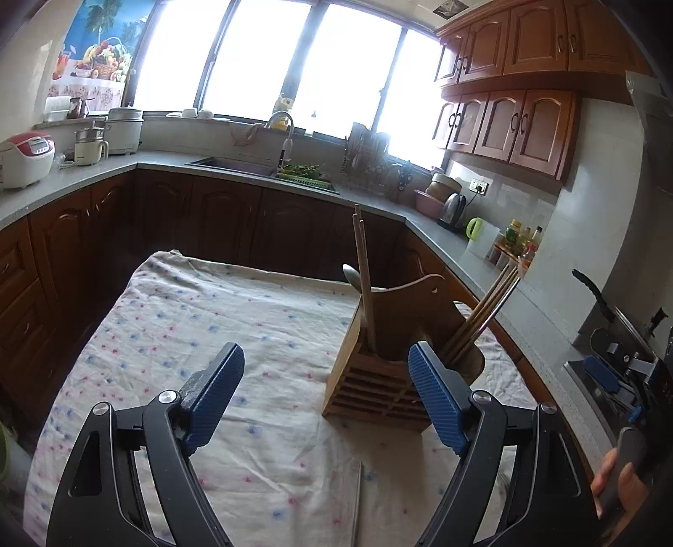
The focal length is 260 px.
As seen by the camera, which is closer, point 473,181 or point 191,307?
point 191,307

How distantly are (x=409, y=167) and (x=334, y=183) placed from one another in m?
0.485

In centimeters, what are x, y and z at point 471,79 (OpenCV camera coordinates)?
(80.4, -106.8, 92.6)

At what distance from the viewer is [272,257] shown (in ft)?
4.290

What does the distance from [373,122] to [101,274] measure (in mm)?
1949

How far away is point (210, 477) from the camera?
0.564 ft

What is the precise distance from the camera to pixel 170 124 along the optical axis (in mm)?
1349

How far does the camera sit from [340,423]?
27.3 cm

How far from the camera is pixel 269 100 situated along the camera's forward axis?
1.515 metres

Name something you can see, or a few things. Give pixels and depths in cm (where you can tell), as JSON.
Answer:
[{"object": "sink", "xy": [236, 166]}, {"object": "kettle", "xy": [454, 208], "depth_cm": 129.3}, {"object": "floral tablecloth", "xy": [210, 303], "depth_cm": 39.1}, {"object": "grey counter", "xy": [84, 181]}, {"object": "wooden utensil holder", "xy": [370, 391], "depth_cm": 25.0}, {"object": "metal spoon", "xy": [353, 274], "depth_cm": 24.3}]

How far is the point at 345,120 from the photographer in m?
1.615

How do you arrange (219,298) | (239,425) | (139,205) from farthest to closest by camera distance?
(139,205) > (219,298) > (239,425)

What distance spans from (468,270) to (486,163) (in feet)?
2.764

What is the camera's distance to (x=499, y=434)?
0.168ft

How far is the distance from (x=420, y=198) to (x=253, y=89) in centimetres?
140.6

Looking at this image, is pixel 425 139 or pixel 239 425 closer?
pixel 239 425

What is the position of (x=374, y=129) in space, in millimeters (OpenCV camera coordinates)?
(372, -1067, 1655)

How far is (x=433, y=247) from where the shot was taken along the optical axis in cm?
96.5
